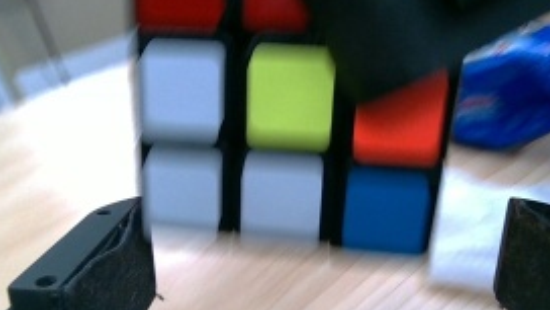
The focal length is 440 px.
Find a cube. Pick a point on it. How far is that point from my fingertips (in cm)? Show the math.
Where the fingertips would meet: pixel (319, 222), depth ≈ 11.2 cm
Cube: pixel (288, 136), depth ≈ 8.7 cm
Ahead = object depth − fingertip depth = 8.7 − 11.2 = -2.5 cm
Right of the fingertips ≈ -0.8 cm
Down from the fingertips ≈ -1.7 cm
Total distance = √(ahead² + right² + down²) = √((-2.5)² + (-0.8)² + (-1.7)²) = 3.1 cm
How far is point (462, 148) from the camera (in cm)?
27.3
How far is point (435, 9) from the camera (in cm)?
6.1
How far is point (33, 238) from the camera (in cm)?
25.8
